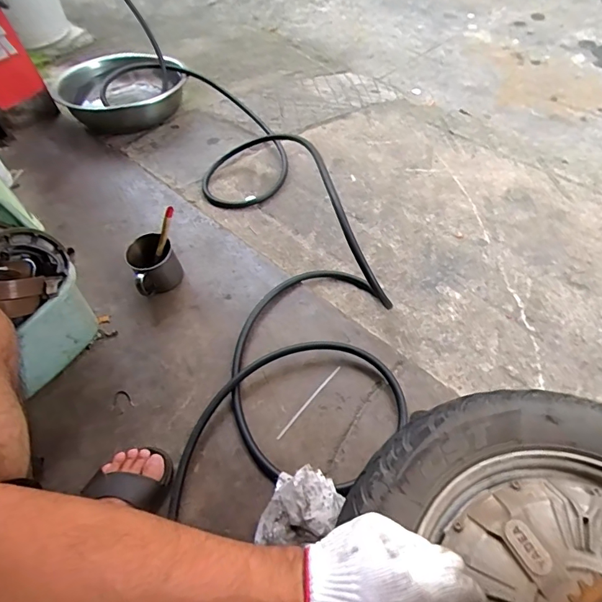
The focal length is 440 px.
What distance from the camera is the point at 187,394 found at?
752mm

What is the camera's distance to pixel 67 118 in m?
1.261

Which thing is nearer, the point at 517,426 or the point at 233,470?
the point at 517,426

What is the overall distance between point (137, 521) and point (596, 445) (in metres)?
0.408

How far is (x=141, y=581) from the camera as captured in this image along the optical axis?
292mm

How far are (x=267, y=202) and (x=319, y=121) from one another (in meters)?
0.420

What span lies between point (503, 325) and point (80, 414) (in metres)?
0.759

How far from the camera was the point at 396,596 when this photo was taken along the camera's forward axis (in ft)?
1.018

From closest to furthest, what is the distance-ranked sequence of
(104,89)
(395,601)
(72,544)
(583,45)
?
(72,544)
(395,601)
(104,89)
(583,45)

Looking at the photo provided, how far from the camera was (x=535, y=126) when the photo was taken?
1.419 meters

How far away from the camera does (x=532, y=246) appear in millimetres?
961

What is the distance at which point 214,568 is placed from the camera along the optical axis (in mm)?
316

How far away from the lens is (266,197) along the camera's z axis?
105.7 cm

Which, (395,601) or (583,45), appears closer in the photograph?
(395,601)

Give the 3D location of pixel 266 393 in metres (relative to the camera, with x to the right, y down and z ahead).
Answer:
(-0.058, 0.154, 0.742)

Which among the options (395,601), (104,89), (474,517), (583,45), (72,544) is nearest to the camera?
(72,544)

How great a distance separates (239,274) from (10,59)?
2.938 ft

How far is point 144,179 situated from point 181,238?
0.236 metres

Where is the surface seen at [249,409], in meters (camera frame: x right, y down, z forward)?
(-0.085, 0.177, 0.724)

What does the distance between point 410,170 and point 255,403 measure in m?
0.760

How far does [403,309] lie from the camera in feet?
2.727

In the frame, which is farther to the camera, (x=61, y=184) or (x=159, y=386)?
(x=61, y=184)

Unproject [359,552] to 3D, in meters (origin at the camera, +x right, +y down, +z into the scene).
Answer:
(0.045, 0.194, 0.342)
